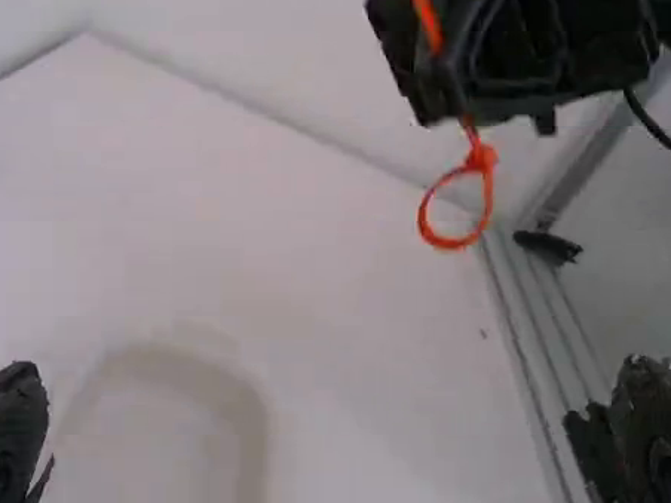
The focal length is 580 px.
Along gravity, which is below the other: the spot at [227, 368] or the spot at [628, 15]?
The spot at [227, 368].
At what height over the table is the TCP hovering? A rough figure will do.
About 294 mm.
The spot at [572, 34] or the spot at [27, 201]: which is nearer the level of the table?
The spot at [27, 201].
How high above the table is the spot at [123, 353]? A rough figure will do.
About 31 mm.
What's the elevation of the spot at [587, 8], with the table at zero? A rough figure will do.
About 363 mm.
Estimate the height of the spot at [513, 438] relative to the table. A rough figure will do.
About 0 mm.
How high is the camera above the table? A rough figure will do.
About 362 mm.
